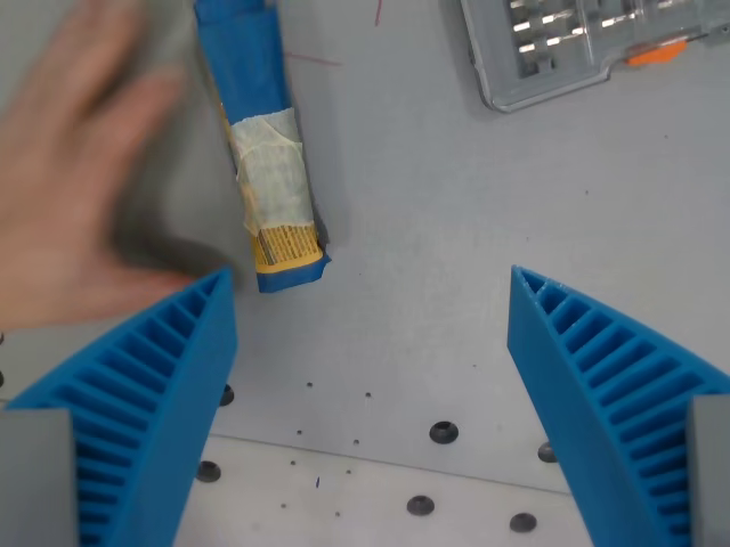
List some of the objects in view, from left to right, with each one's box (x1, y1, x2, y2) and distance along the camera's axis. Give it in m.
- blue yellow taped package: [195, 0, 330, 293], 0.300 m
- clear plastic case: [462, 0, 730, 112], 0.320 m

